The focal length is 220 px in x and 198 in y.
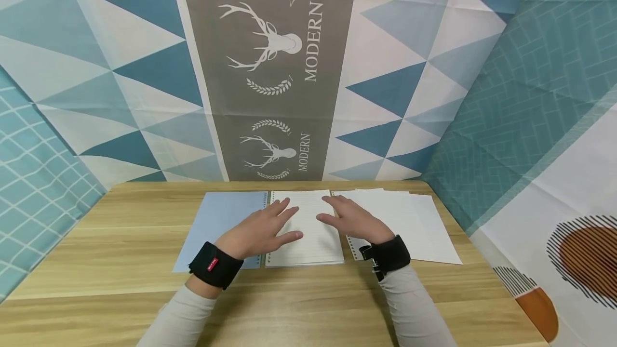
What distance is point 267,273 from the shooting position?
48.3 cm

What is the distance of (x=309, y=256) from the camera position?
51.6cm

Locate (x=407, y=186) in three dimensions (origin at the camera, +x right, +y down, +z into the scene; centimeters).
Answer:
(31.1, 5.1, 74.3)

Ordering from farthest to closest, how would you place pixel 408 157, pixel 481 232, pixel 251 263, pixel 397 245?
1. pixel 408 157
2. pixel 481 232
3. pixel 251 263
4. pixel 397 245

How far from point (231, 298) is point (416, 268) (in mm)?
410

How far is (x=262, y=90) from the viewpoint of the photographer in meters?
0.513

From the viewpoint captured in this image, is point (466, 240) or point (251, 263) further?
point (466, 240)

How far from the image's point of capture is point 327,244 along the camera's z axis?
1.795 feet

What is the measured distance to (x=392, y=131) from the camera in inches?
24.34

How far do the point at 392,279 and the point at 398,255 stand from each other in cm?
4.5

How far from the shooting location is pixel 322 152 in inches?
25.88

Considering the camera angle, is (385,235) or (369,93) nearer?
(385,235)

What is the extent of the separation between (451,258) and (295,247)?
375 mm

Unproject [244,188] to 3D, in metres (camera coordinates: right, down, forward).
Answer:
(-0.215, 0.053, 0.696)

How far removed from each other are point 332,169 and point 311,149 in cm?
11.6

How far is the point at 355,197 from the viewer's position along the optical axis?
2.303ft

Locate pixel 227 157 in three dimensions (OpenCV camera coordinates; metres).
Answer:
(-0.248, -0.050, 0.642)

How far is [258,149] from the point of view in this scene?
63.1 centimetres

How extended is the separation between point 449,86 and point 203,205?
2.348 feet

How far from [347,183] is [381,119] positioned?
259mm

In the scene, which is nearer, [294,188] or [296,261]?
[296,261]

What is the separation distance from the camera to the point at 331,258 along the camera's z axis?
1.708 ft

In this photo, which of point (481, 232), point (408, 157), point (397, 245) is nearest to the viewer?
point (397, 245)
